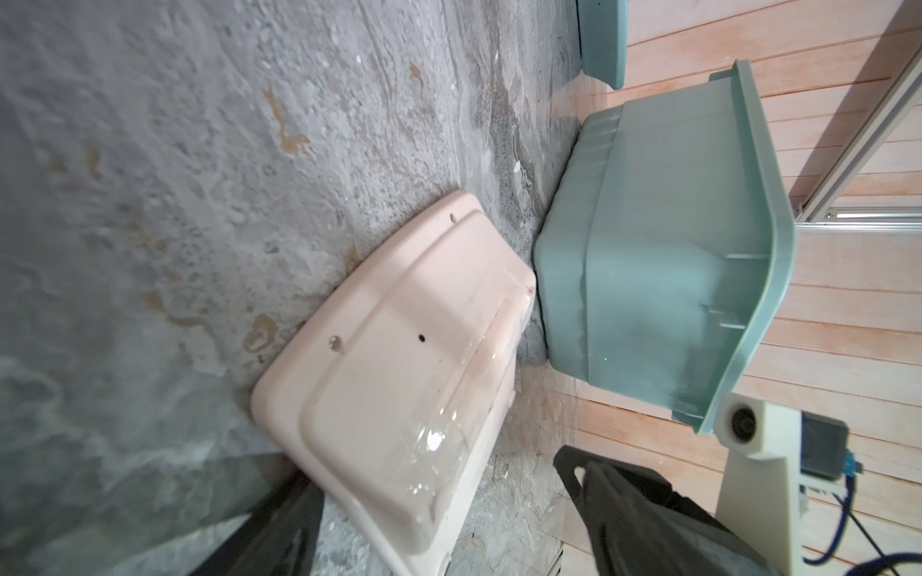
Determine the lateral and vertical displacement of the end effector required to align it with the teal storage box seen at [664, 246] in the gripper's own frame. A rough figure will do.
Answer: 128 mm to the right, 24 mm up.
Report the depth value at the teal storage box seen at [664, 246]. A rough figure will do.
Answer: Approximately 195 mm.
